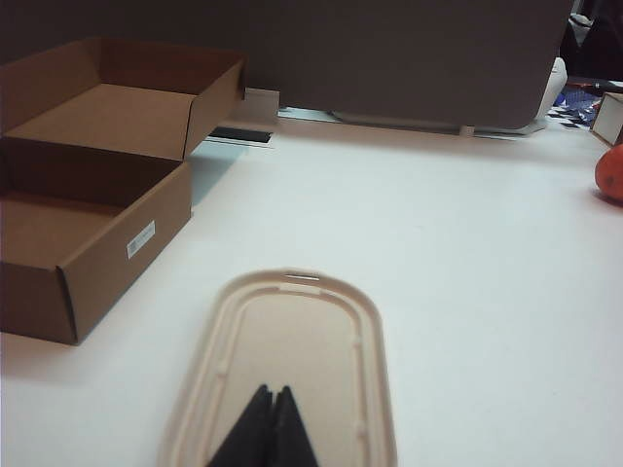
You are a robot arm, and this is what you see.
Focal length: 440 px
> Distance from the jaw tips to the lid at column 292, row 374 along the approach axis? (Unit: millimeters) Leave out the unit.
135
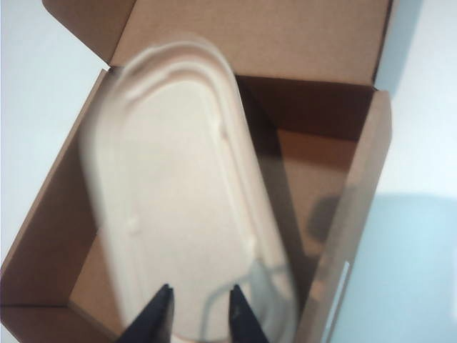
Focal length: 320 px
> Distance from the jaw tips to the blurred lid at column 178, row 199 along the approach axis? (Unit: millimeters) Leave out the unit.
98
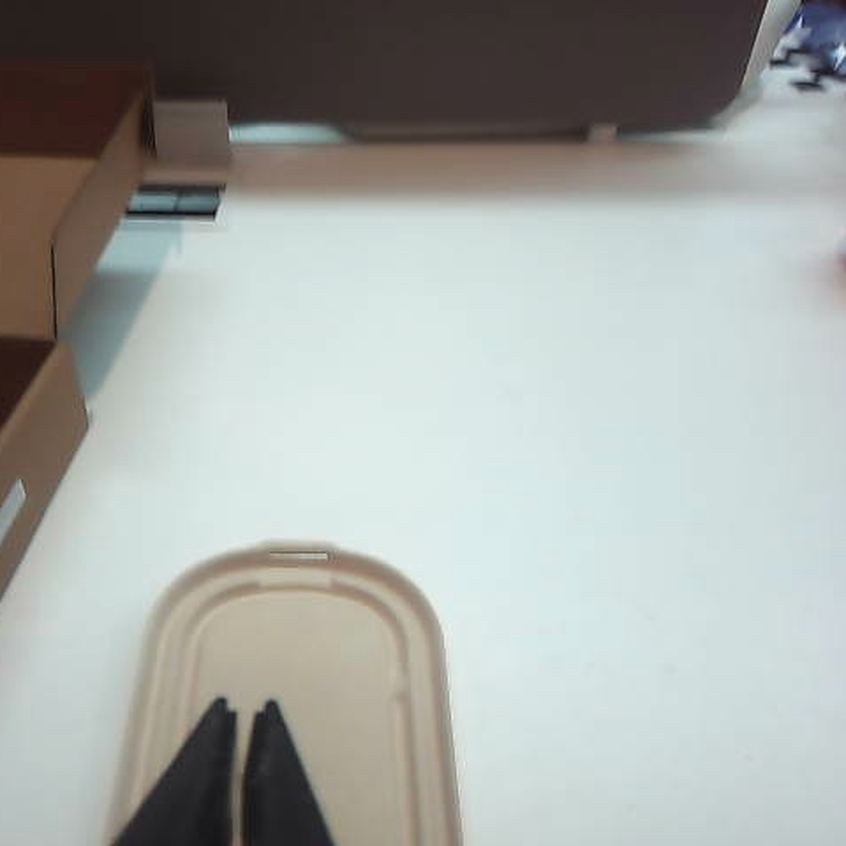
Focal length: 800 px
> Distance from the jaw tips to the flat off-white lid at column 296, row 697 along the approach axis? (Unit: millimeters) Leave out the unit.
156
